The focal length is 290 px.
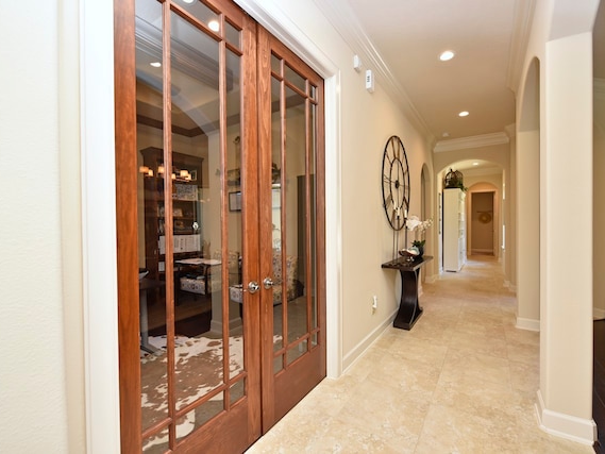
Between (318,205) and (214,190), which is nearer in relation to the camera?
(214,190)

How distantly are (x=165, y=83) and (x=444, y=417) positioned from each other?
7.83 feet

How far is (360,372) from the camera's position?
7.78 ft

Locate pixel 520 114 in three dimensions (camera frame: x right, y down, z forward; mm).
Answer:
(2356, -1214, 3024)

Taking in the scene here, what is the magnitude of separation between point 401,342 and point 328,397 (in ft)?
4.01

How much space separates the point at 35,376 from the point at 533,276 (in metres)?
4.12

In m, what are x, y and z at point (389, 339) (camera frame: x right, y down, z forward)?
(0.93, 1.19, 3.02)

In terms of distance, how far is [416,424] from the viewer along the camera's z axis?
1730mm

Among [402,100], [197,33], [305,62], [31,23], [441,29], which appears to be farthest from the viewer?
[402,100]

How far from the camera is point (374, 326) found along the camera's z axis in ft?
9.73

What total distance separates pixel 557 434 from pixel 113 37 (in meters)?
2.83

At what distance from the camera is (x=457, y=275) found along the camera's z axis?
651 cm

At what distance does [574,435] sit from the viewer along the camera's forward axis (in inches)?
61.2

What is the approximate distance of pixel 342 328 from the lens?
2344mm

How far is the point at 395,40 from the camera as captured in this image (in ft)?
8.70

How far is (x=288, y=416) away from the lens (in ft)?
6.06

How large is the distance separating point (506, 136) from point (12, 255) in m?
6.74

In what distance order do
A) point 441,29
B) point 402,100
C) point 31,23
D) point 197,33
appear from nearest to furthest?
point 31,23, point 197,33, point 441,29, point 402,100

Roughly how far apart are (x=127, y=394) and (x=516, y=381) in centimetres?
258

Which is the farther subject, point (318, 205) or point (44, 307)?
point (318, 205)

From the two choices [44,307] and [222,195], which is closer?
[44,307]

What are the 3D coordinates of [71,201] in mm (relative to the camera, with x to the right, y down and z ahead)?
(-697, -77, 918)

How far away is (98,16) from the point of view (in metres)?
0.96
